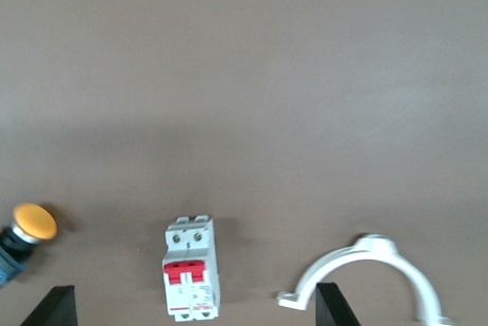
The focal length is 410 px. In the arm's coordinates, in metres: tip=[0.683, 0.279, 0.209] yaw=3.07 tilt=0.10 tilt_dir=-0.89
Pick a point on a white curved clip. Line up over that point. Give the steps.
White curved clip: pixel (371, 247)
Where the gripper would land: (225, 199)
Error right in the picture ≈ 0.126 m
Error up in the picture ≈ -0.040 m
Picture right, in the arm's axes = (cos(yaw), sin(yaw)) = (cos(3.07), sin(3.07)) = (-0.997, 0.072)
Picture up, in the arm's axes = (-sin(yaw), cos(yaw)) = (-0.072, -0.997)
Move = error right × picture right + error up × picture up = 0.126 × (-0.997, 0.072) + (-0.040) × (-0.072, -0.997) = (-0.123, 0.049) m
Goal = tip + move = (0.683, 0.279) + (-0.123, 0.049) = (0.560, 0.328) m
Length of the move = √((-0.123)² + 0.049²) = 0.132 m
Already lined up (within 0.02 m)? 0.132 ≥ 0.02, so no
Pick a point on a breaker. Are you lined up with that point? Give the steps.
Breaker: pixel (189, 263)
Where the gripper would land: (225, 199)
Error right in the picture ≈ -0.024 m
Error up in the picture ≈ -0.036 m
Picture right, in the arm's axes = (cos(yaw), sin(yaw)) = (cos(3.07), sin(3.07)) = (-0.997, 0.072)
Picture up, in the arm's axes = (-sin(yaw), cos(yaw)) = (-0.072, -0.997)
Move = error right × picture right + error up × picture up = -0.024 × (-0.997, 0.072) + (-0.036) × (-0.072, -0.997) = (0.027, 0.034) m
Goal = tip + move = (0.683, 0.279) + (0.027, 0.034) = (0.710, 0.313) m
Length of the move = √(0.027² + 0.034²) = 0.043 m
Lined up (within 0.02 m)? 0.043 ≥ 0.02, so no
